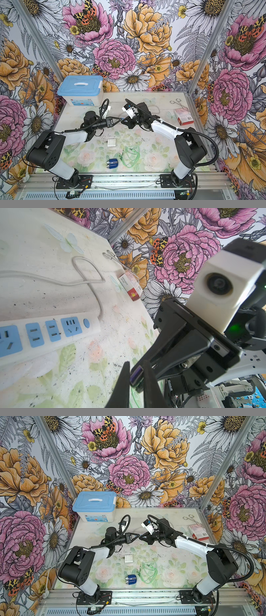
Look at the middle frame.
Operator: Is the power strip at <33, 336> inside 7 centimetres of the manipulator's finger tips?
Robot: no
